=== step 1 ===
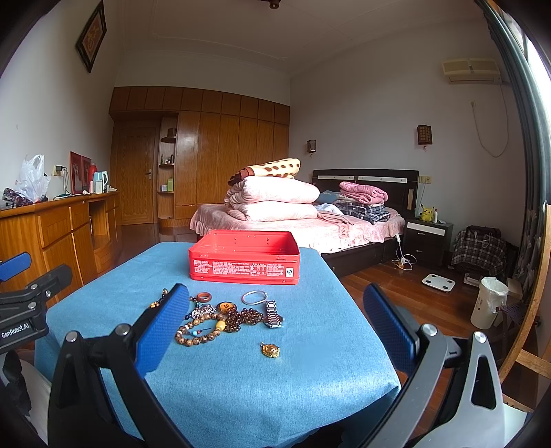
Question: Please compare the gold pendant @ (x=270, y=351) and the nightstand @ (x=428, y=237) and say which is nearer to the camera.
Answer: gold pendant

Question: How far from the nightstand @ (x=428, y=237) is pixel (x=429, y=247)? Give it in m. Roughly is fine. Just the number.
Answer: 0.1

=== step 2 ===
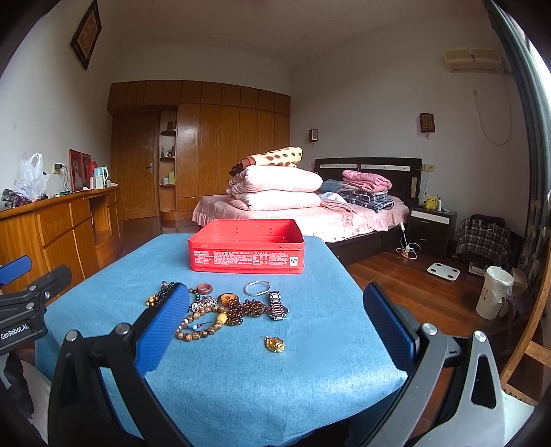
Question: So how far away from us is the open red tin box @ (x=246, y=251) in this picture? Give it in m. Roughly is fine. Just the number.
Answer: 0.4

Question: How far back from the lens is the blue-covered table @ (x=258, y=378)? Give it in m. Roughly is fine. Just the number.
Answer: 0.2

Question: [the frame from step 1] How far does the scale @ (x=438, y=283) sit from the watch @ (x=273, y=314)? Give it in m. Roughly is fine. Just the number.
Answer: 1.8

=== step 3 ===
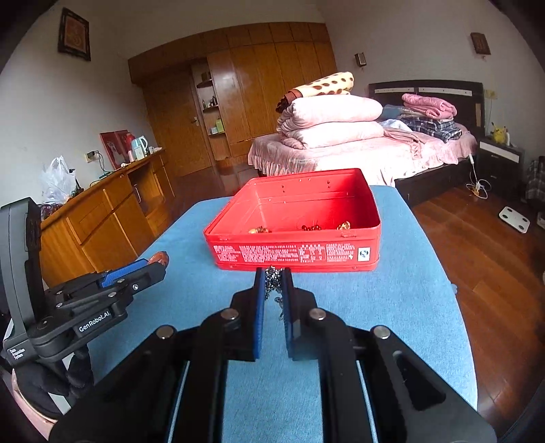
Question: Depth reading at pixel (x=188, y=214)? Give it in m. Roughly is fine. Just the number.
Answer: 0.6

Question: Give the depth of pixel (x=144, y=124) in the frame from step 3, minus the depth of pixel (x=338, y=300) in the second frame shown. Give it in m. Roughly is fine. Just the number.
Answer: 2.6

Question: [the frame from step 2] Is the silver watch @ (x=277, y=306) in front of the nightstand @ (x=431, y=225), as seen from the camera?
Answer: Yes.

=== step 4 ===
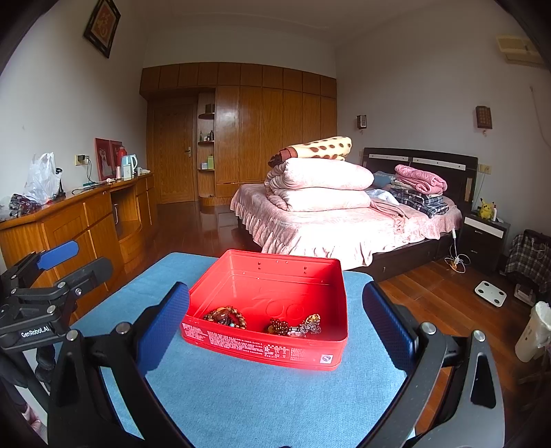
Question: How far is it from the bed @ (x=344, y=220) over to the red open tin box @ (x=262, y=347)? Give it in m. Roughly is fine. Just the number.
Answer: 1.0

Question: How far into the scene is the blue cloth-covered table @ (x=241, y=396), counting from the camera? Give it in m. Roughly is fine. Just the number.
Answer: 0.2

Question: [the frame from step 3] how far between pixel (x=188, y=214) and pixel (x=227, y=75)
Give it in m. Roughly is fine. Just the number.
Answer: 3.3

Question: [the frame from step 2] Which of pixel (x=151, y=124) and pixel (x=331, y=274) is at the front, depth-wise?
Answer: pixel (x=331, y=274)

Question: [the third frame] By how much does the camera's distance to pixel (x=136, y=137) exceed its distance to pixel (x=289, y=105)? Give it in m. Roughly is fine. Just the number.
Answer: 1.4

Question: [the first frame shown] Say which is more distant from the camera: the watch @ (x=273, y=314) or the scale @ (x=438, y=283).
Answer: scale

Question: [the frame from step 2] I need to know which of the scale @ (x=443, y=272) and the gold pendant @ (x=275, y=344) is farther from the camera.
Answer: scale

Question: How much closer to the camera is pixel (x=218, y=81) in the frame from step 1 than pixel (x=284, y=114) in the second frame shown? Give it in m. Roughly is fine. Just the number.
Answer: 0.8

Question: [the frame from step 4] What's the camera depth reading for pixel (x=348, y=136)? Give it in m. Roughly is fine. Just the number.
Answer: 3.5

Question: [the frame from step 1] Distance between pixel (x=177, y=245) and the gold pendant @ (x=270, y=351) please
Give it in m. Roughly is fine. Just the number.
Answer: 0.6

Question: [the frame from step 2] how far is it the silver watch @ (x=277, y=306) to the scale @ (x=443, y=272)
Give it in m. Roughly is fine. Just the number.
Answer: 1.8

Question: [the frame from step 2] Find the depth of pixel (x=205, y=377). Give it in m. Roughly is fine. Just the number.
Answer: 0.2

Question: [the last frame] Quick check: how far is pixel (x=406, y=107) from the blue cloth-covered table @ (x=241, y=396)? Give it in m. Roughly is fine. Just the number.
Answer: 3.2

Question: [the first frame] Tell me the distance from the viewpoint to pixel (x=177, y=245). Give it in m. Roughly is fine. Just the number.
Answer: 0.7

